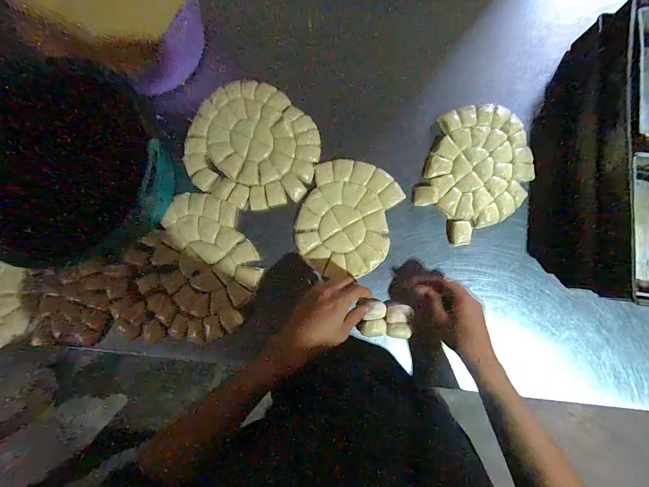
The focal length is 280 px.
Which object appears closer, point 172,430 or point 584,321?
point 172,430

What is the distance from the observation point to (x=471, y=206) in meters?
0.491

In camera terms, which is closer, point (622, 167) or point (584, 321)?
point (622, 167)

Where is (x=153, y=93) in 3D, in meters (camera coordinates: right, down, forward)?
(-0.288, -0.252, 0.474)

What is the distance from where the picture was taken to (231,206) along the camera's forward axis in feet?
1.704

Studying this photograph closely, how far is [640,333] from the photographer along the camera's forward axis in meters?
0.485

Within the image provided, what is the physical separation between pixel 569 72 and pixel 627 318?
0.439 meters

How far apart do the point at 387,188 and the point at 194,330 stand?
1.399 feet

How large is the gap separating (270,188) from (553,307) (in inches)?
21.71

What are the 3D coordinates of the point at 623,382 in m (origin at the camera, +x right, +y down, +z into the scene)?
(0.528, 0.244, 0.496)

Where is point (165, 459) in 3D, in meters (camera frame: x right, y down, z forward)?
(-0.219, 0.297, 0.388)

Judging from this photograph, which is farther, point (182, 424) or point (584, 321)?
point (584, 321)

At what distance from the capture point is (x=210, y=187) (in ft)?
1.711

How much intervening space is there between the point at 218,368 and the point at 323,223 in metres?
0.309

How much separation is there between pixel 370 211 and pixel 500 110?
0.979ft

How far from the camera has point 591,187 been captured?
0.466m

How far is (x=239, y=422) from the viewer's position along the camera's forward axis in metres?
0.437

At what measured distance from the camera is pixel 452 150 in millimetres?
501

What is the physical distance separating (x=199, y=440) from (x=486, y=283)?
20.96 inches

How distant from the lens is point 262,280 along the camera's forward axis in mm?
516

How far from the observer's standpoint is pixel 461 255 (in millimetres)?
507
